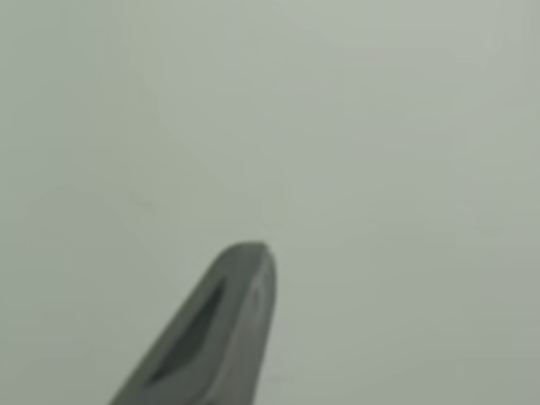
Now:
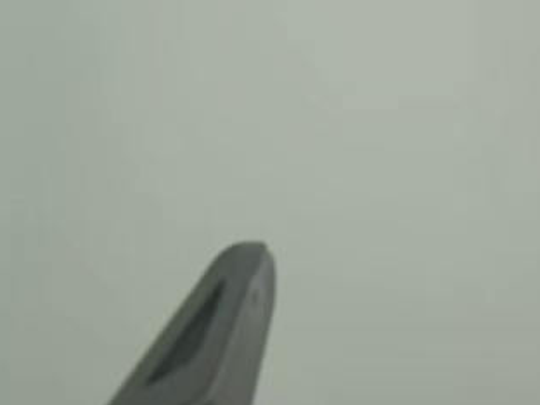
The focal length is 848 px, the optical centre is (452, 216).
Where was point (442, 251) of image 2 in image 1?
[480, 94]
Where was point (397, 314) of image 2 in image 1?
[434, 162]
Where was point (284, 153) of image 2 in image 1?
out of view
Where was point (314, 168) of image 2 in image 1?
[341, 7]
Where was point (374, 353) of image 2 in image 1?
[412, 205]
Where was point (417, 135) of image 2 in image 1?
out of view
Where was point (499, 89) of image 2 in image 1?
out of view
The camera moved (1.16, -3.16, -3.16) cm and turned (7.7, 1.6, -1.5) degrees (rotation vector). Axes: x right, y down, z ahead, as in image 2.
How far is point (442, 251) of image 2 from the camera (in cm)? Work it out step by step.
Same point in image 1: (480, 94)
Lens distortion: small
Corrected for the turn = (480, 94) rotated by (-7.7, -1.6, 1.5) degrees = (458, 209)
Parallax in y = 209 - 251 = -42 px
Pixels from centre = 209 - 216 = -7 px
Depth = (focal length * move down - pixels from centre * move ahead) / parallax = (848 * (-3.16) - (-7) * (-3.16)) / (-42) = (-2679.68 - 22.12) / (-42) = -2701.8 / (-42) = 64.3 cm
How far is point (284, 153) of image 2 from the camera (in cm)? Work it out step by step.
Same point in image 1: out of view, so can't triangulate
Estimated depth ~ 63.4 cm
